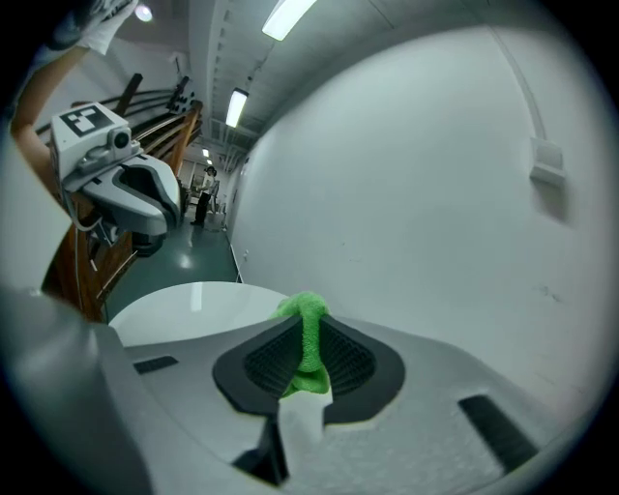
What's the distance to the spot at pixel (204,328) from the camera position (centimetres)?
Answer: 23.8
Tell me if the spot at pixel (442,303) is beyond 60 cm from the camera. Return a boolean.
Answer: False
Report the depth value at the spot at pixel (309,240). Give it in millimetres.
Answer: 680
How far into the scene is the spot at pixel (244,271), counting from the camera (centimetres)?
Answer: 149.1
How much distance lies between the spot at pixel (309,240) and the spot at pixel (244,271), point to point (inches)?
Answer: 44.6
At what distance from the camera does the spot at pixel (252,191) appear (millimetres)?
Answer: 1752
